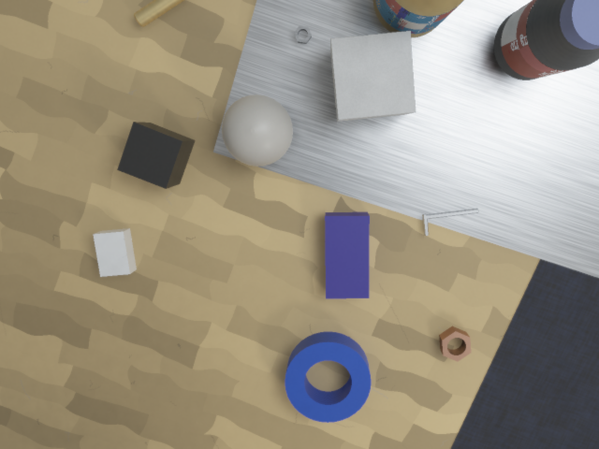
The bottle at column 560, row 36 or the ball at column 256, row 130: which one is farther away from the camera?
the ball
How far into the scene is the block at column 347, row 254, counting from the camera (millimeters)?
342 millimeters
Say which is nearer to the lens: the cube at column 372, row 76 or the hex key at column 445, row 214.
the cube
In terms of distance from the camera, by what margin does point column 541, row 431 exceed point column 343, row 388 (millimeters)?
887 millimeters
